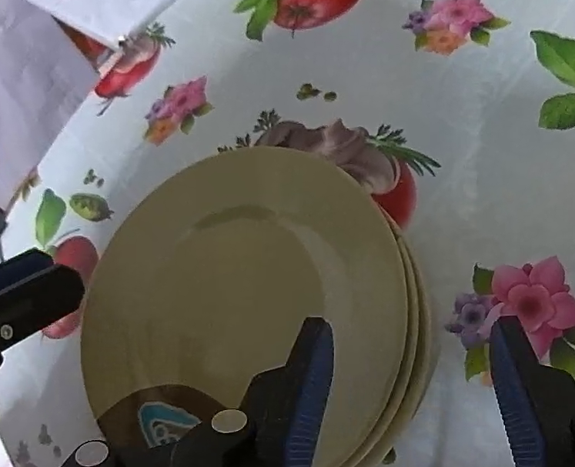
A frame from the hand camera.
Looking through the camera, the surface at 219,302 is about 8 in away.
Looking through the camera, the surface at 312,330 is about 4 in away.
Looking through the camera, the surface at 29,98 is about 39 in away.
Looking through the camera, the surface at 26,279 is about 6 in away.
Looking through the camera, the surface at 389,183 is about 8 in away.
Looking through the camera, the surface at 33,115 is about 40 in away.
